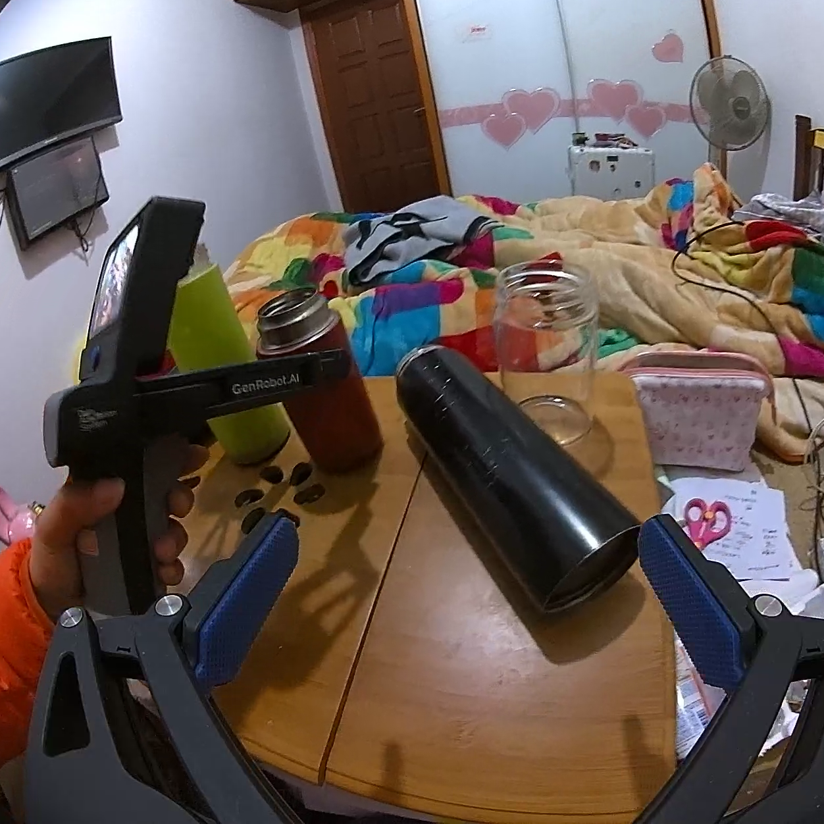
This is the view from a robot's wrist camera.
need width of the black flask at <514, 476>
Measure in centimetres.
5.9 centimetres.
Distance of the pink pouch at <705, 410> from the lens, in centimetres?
41.1 centimetres.
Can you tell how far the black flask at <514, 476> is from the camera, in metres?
0.192 metres.
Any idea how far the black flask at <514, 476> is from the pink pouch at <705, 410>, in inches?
13.2 inches.
